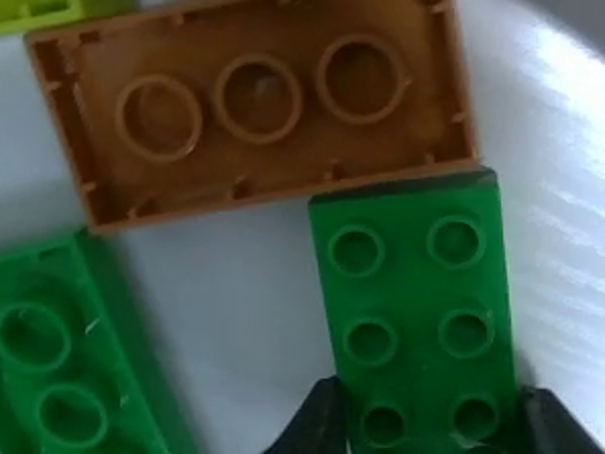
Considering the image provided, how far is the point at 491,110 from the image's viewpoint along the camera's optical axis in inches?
5.13

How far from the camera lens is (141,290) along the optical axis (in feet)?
0.49

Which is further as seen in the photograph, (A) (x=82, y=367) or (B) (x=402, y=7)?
(A) (x=82, y=367)

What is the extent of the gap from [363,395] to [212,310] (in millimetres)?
33

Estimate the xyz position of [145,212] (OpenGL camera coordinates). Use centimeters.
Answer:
(-2.5, 0.2, -13.6)

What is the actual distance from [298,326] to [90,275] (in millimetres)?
36

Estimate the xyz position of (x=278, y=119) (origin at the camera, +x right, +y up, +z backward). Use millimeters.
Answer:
(-3, 17, -129)

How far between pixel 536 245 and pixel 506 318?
0.053 ft

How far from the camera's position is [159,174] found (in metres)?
0.14

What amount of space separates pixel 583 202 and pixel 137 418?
90 millimetres

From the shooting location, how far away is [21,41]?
0.14 metres

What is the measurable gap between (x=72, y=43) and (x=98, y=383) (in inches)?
2.32

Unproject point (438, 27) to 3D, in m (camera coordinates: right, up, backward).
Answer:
(0.020, 0.030, -0.121)

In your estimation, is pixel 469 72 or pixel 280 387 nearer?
pixel 469 72

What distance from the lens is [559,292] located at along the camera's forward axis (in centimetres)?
13.7

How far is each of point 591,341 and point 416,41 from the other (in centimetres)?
6.2

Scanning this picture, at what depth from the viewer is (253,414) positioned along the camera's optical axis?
155mm

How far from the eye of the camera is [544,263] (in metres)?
0.14

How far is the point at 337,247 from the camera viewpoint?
0.423ft

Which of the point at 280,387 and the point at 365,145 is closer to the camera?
the point at 365,145

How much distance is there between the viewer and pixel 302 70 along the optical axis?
12.6cm
